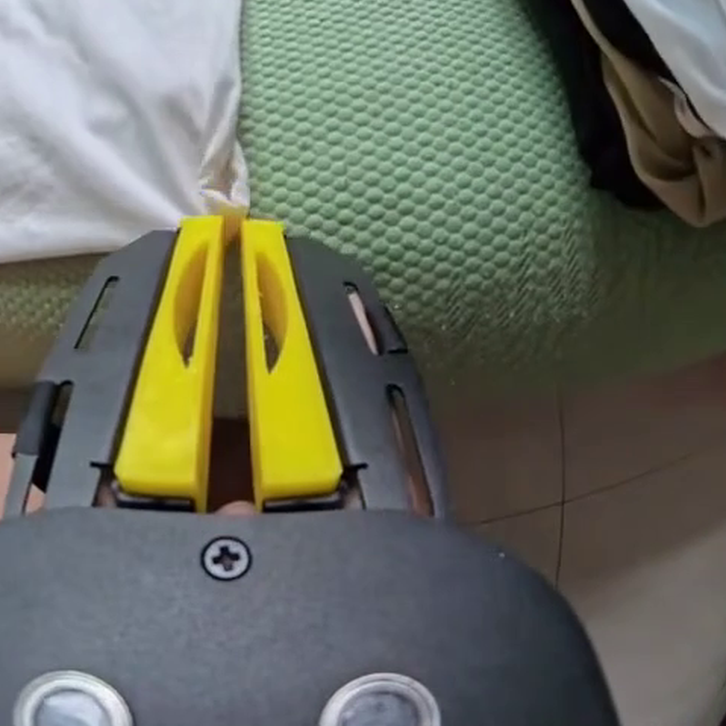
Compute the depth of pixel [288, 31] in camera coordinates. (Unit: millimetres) 163 mm or so.
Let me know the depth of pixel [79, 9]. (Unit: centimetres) I'd estimate 15.2 cm.
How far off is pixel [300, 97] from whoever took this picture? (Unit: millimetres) It's about 163 mm away.
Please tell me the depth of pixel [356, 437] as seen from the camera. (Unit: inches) Estimated at 2.9 in.
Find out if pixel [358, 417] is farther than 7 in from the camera No.
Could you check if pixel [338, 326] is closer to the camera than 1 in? No.
